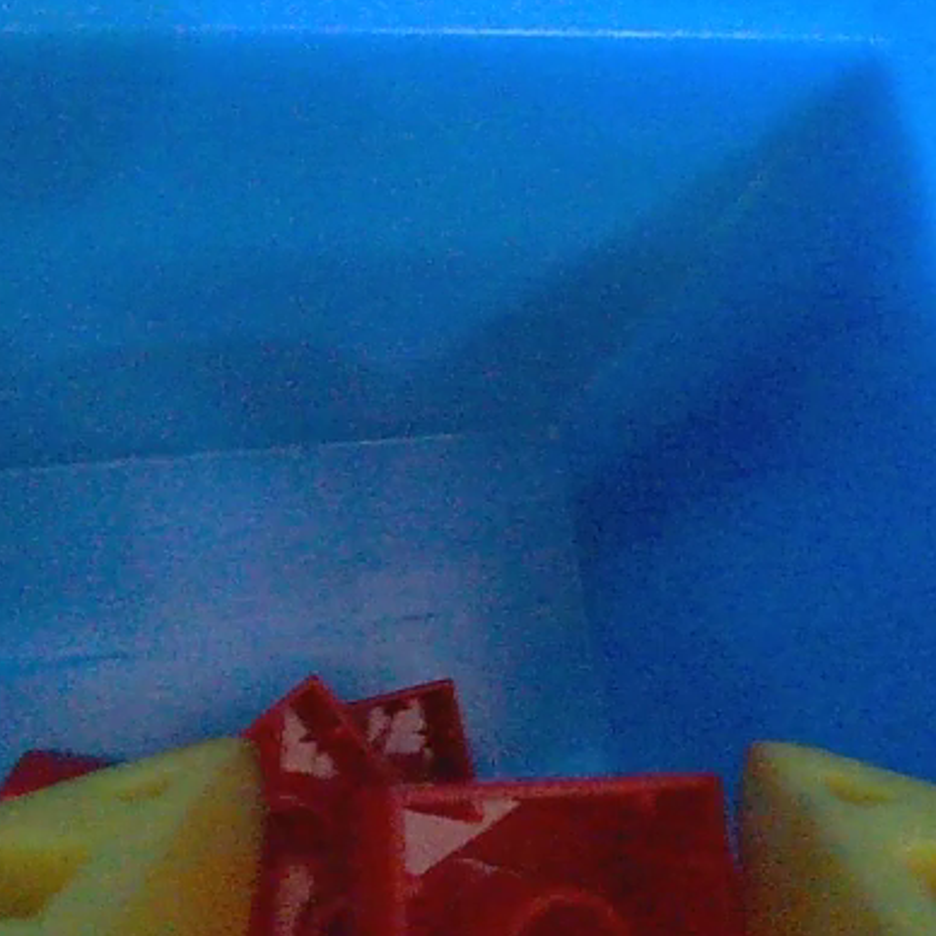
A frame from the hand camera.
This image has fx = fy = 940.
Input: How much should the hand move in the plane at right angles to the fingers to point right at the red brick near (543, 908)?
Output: Right by 0.4 cm, down by 0.1 cm
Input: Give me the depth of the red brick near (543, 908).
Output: Approximately 8.3 cm
